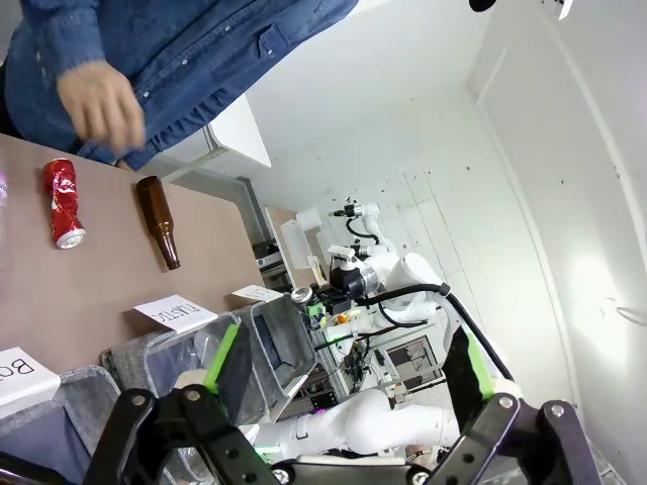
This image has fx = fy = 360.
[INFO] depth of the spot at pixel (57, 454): 29 centimeters
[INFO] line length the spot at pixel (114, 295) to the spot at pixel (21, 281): 18 centimeters
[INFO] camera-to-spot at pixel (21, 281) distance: 33 centimeters
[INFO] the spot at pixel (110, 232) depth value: 57 centimeters
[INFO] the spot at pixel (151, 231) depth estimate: 67 centimeters
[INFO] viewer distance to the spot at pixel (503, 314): 272 centimeters
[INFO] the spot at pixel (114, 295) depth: 51 centimeters
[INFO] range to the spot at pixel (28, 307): 33 centimeters
